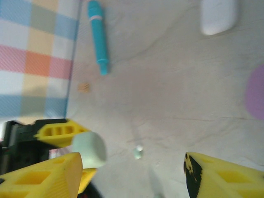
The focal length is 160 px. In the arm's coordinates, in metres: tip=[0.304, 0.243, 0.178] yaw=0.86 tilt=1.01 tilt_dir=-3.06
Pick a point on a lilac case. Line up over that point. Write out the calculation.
Lilac case: at (256, 90)
Where the gripper would land: (233, 142)
Offset right in the picture ≈ 0.031 m
Offset up in the picture ≈ 0.059 m
Picture right, in the arm's axes = (cos(yaw), sin(yaw)) = (cos(0.86), sin(0.86)) = (0.652, 0.758)
Picture up, in the arm's axes = (-sin(yaw), cos(yaw)) = (-0.758, 0.652)
Move = offset right · picture right + offset up · picture up = 0.031 · (0.652, 0.758) + 0.059 · (-0.758, 0.652) = (-0.025, 0.062) m
New position = tip + move = (0.304, 0.243) + (-0.025, 0.062) = (0.279, 0.305) m
Length of the move = √((-0.025)² + 0.062²) = 0.067 m
Lined up before moving (within 0.02 m)? 0.067 ≥ 0.02, so no
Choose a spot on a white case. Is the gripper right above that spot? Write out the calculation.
White case: at (219, 15)
Where the gripper would land: (233, 142)
Offset right in the picture ≈ 0.009 m, after correcting for the viewing angle (in raw pixels, the point is left of the landing spot)
Offset up in the picture ≈ 0.160 m
Picture right, in the arm's axes = (cos(yaw), sin(yaw)) = (cos(0.86), sin(0.86)) = (0.652, 0.758)
Picture up, in the arm's axes = (-sin(yaw), cos(yaw)) = (-0.758, 0.652)
Move = offset right · picture right + offset up · picture up = 0.009 · (0.652, 0.758) + 0.160 · (-0.758, 0.652) = (-0.115, 0.111) m
New position = tip + move = (0.304, 0.243) + (-0.115, 0.111) = (0.189, 0.354) m
Length of the move = √((-0.115)² + 0.111²) = 0.160 m
Lined up (within 0.02 m)? 0.160 ≥ 0.02, so no
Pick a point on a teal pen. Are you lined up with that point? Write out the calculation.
Teal pen: at (98, 35)
Where the gripper would land: (233, 142)
Offset right in the picture ≈ -0.294 m
Offset up in the picture ≈ 0.276 m
Picture right, in the arm's axes = (cos(yaw), sin(yaw)) = (cos(0.86), sin(0.86)) = (0.652, 0.758)
Picture up, in the arm's axes = (-sin(yaw), cos(yaw)) = (-0.758, 0.652)
Move = offset right · picture right + offset up · picture up = -0.294 · (0.652, 0.758) + 0.276 · (-0.758, 0.652) = (-0.401, -0.043) m
New position = tip + move = (0.304, 0.243) + (-0.401, -0.043) = (-0.097, 0.200) m
Length of the move = √((-0.401)² + (-0.043)²) = 0.403 m
Lined up (within 0.02 m)? 0.403 ≥ 0.02, so no
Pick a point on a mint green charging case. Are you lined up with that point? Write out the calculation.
Mint green charging case: at (88, 149)
Where the gripper would land: (233, 142)
Offset right in the picture ≈ -0.095 m
Offset up in the picture ≈ -0.003 m
Picture right, in the arm's axes = (cos(yaw), sin(yaw)) = (cos(0.86), sin(0.86)) = (0.652, 0.758)
Picture up, in the arm's axes = (-sin(yaw), cos(yaw)) = (-0.758, 0.652)
Move = offset right · picture right + offset up · picture up = -0.095 · (0.652, 0.758) + (-0.003) · (-0.758, 0.652) = (-0.060, -0.074) m
New position = tip + move = (0.304, 0.243) + (-0.060, -0.074) = (0.244, 0.169) m
Length of the move = √((-0.060)² + (-0.074)²) = 0.095 m
Lined up (within 0.02 m)? 0.095 ≥ 0.02, so no
